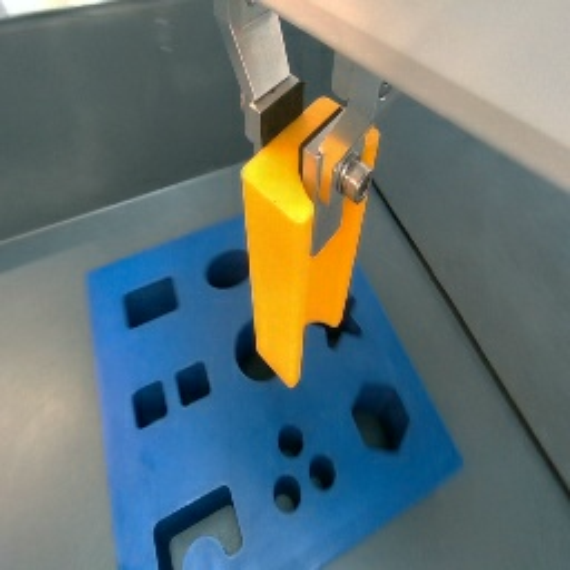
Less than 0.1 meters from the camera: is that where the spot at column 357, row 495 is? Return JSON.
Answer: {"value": false}
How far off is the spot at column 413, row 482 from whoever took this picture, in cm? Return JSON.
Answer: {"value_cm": 23.5}
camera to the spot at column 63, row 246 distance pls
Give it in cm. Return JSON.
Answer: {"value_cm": 37.5}
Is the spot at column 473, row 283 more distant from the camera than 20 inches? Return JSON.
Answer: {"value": false}
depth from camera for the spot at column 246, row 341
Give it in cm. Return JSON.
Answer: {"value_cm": 29.8}
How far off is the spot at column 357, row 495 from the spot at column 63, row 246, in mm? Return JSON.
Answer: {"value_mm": 349}
